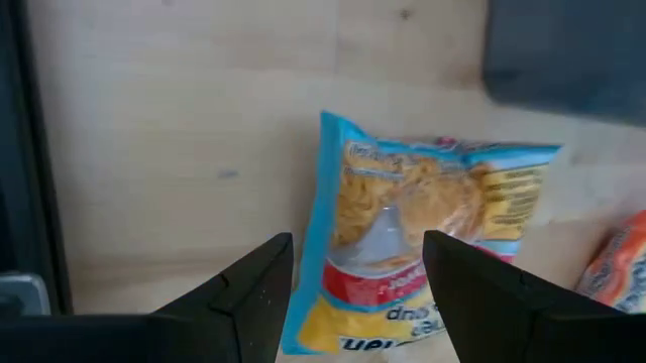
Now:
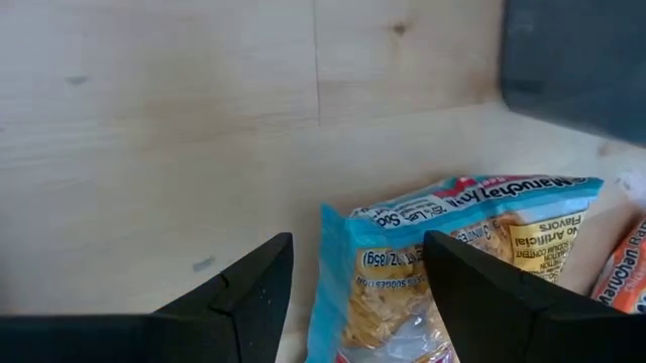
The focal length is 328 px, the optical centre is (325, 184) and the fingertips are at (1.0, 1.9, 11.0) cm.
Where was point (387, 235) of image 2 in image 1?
[374, 140]
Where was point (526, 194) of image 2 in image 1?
[496, 149]
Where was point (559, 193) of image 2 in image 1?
[524, 150]
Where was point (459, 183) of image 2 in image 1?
[442, 140]
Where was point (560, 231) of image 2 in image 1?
[524, 180]
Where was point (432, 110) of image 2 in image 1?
[424, 86]
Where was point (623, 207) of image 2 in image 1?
[596, 222]
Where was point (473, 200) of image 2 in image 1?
[450, 148]
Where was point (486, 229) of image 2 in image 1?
[459, 172]
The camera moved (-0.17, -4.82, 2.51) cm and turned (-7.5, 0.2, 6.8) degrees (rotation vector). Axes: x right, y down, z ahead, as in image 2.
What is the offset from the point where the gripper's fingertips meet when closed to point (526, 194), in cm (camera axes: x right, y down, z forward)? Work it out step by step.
Same point in image 1: (496, 149)
Lens distortion: small
Corrected for the turn = (496, 149) rotated by (7.5, -0.2, -6.8) degrees = (491, 84)
Disparity in y = 84 - 194 = -110 px
Pixels from centre = 84 - 184 = -100 px
Depth = (focal length × move down - pixels from centre × move ahead) / disparity = (328 × (-4.82) - (-100) × 2.51) / (-110) = (-1580.96 - (-251)) / (-110) = -1329.96 / (-110) = 12.1 cm
Right of the camera = (x - centre x) × depth / focal length = (526 - 325) × 12.1 / 328 = 7.4 cm
Down from the camera = (y - centre y) × depth / focal length = (194 - 184) × 12.1 / 328 = 0.4 cm
From the fingertips = (right, down, depth) - fingertips = (7.4, 0.4, 12.1) - (1.0, 1.9, 11.0) = (6.4, -1.5, 1.1) cm
If I closed now, would that point be between the fingertips? no
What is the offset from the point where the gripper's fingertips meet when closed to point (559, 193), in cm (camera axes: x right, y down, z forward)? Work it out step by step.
Same point in image 1: (524, 150)
Lens distortion: small
Corrected for the turn = (524, 150) rotated by (7.5, -0.2, -6.8) degrees = (520, 82)
Disparity in y = 82 - 193 = -111 px
Pixels from centre = 82 - 184 = -102 px
Depth = (focal length × move down - pixels from centre × move ahead) / disparity = (328 × (-4.82) - (-102) × 2.51) / (-111) = (-1580.96 - (-256.02)) / (-111) = -1324.94 / (-111) = 11.9 cm
Right of the camera = (x - centre x) × depth / focal length = (559 - 325) × 11.9 / 328 = 8.5 cm
Down from the camera = (y - centre y) × depth / focal length = (193 - 184) × 11.9 / 328 = 0.3 cm
From the fingertips = (right, down, depth) - fingertips = (8.5, 0.3, 11.9) - (1.0, 1.9, 11.0) = (7.5, -1.6, 0.9) cm
If I closed now, would that point be between the fingertips? no
